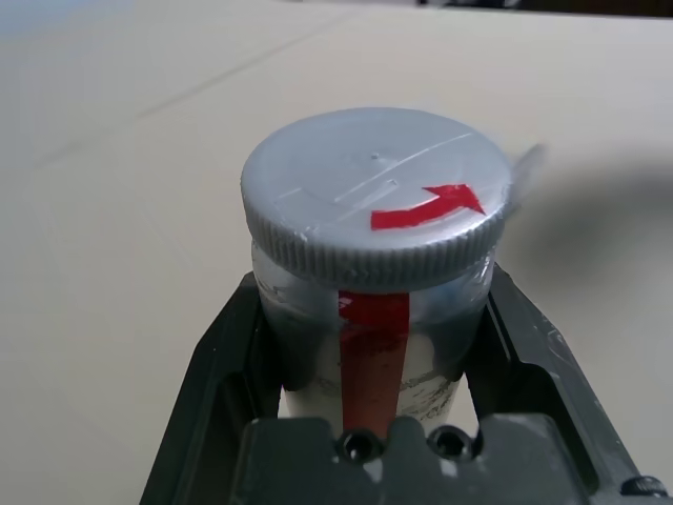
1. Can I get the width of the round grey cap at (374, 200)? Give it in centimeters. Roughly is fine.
approx. 5 centimeters
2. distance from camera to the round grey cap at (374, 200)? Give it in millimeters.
approx. 71 millimeters
